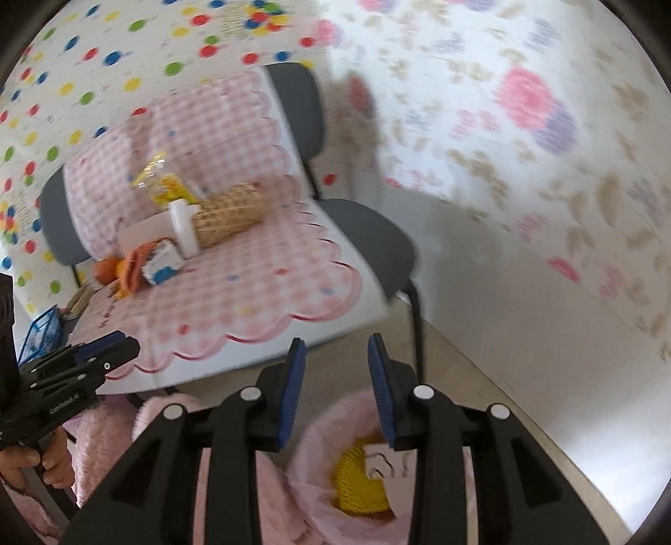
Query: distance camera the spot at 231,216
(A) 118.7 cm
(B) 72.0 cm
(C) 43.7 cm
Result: C
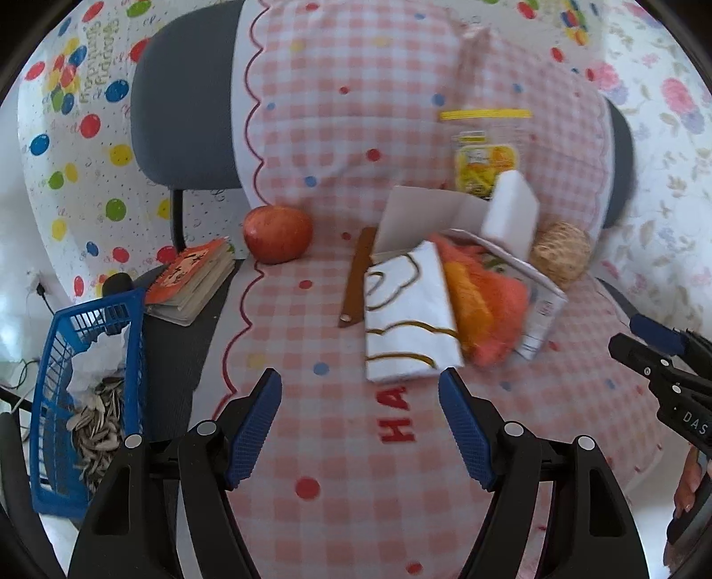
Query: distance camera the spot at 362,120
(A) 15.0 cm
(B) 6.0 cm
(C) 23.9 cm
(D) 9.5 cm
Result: C
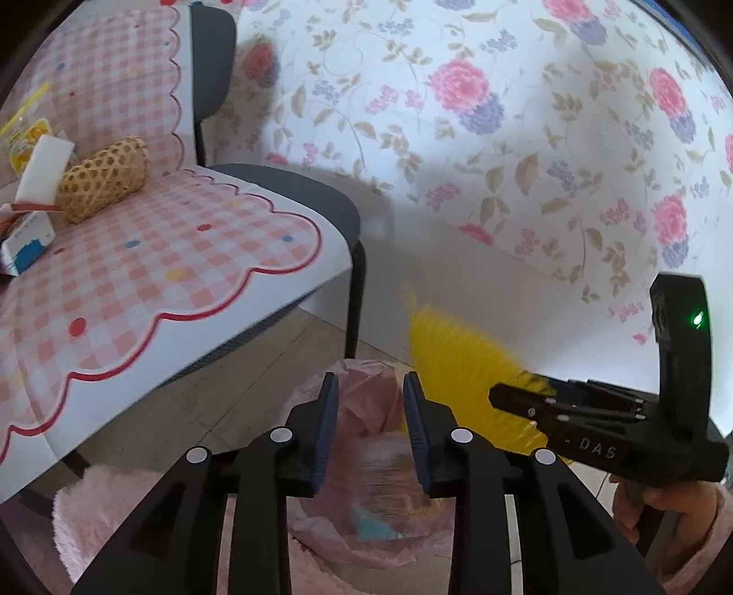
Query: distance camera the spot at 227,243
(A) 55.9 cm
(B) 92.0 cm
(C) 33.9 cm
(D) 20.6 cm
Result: D
